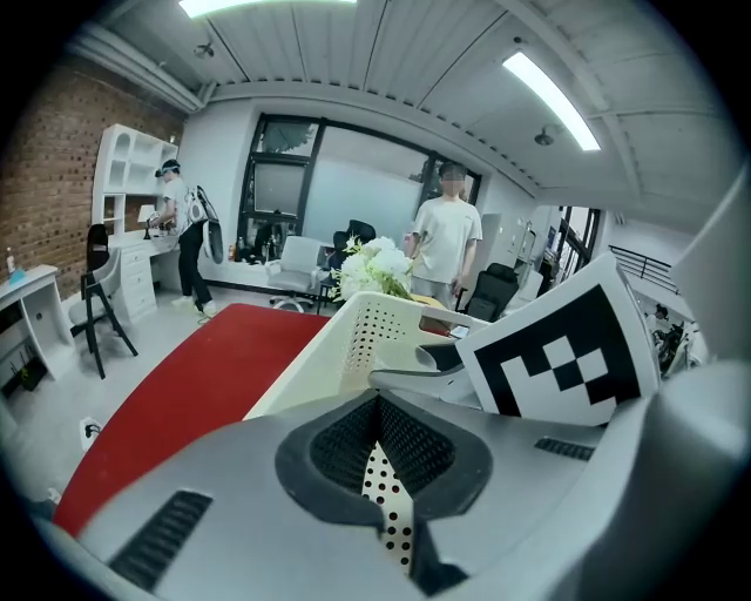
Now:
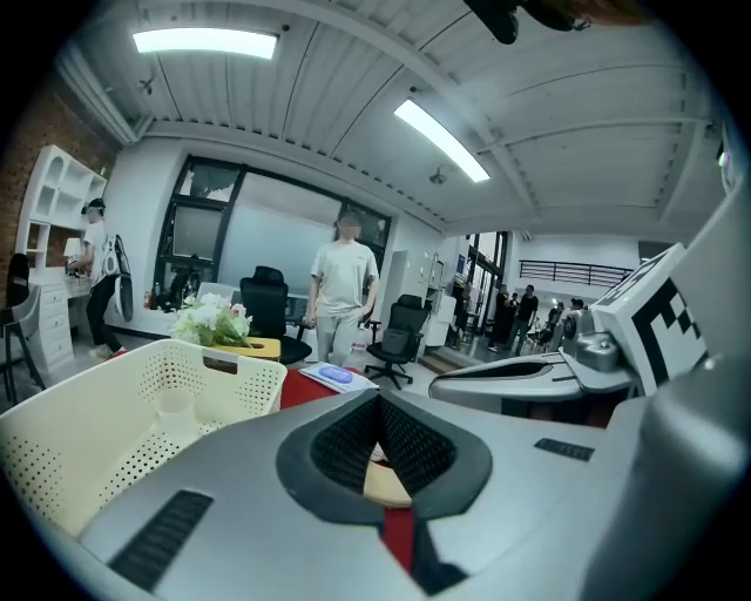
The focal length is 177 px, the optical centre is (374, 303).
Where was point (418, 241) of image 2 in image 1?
[510, 205]
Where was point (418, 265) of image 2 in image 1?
[510, 232]
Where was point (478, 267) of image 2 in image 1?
[566, 244]
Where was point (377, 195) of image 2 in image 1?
[468, 150]
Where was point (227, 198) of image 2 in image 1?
[308, 153]
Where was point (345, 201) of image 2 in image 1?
[433, 155]
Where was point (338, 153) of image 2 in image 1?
[427, 103]
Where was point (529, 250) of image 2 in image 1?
[621, 236]
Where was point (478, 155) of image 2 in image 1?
[588, 120]
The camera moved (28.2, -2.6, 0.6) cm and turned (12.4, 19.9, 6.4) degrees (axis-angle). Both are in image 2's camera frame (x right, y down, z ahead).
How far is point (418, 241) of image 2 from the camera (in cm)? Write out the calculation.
In image 1: (510, 205)
Lens distortion: too large to triangulate
Depth ≈ 323.4 cm
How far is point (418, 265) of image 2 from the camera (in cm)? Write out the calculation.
In image 1: (510, 232)
Lens distortion: too large to triangulate
Depth ≈ 277.4 cm
